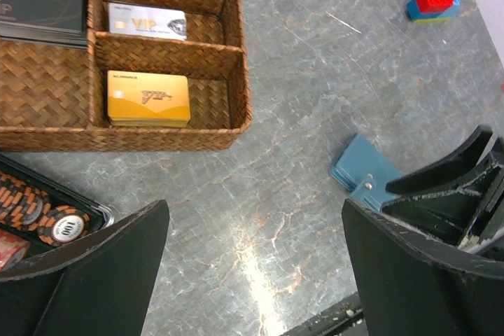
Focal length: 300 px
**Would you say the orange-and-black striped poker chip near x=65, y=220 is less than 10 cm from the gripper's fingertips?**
Nope.

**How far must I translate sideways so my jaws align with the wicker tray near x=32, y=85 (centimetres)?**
23.7 cm to the left.

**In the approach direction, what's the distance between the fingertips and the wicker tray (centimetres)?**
19.1 cm.

